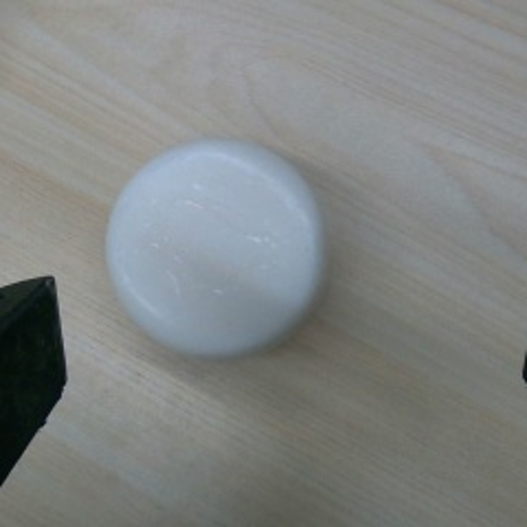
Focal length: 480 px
Measure the width of the round white soap near column 216, row 229 from the image. A rough figure will do.
=> 6 cm
